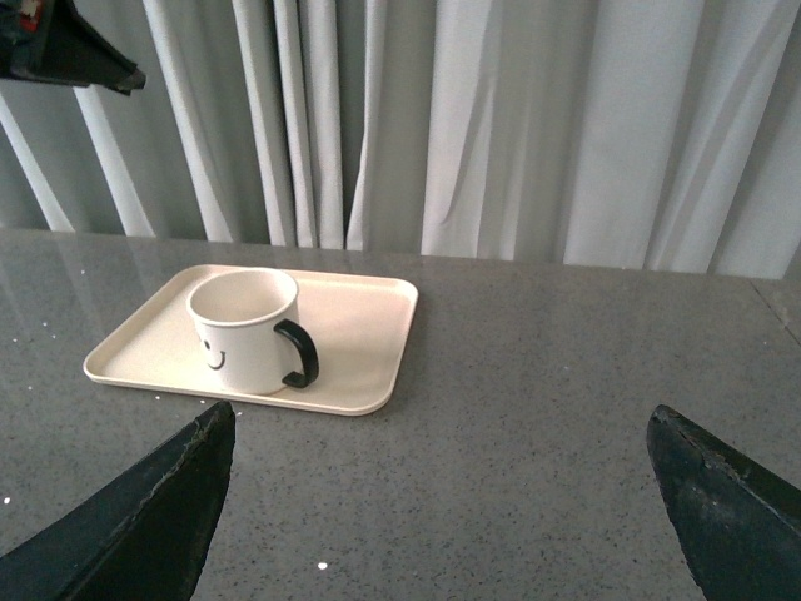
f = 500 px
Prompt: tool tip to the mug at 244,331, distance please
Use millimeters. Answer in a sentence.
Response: Distance is 330 mm.

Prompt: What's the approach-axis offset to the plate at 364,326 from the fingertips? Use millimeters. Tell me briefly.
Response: Close to 386 mm.

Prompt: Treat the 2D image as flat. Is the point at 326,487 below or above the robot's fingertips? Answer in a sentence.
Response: The point at 326,487 appears below the robot's fingertips in the 2D image.

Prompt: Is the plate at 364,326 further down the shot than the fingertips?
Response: No.

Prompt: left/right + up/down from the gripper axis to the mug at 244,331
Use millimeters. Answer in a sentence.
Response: In the gripper frame, pointing the fingers straight at the mug at 244,331 calls for a shift of 135 mm to the left and 149 mm down.

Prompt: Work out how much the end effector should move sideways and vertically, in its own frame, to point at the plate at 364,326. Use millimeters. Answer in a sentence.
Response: Move 49 mm to the left and 222 mm down.

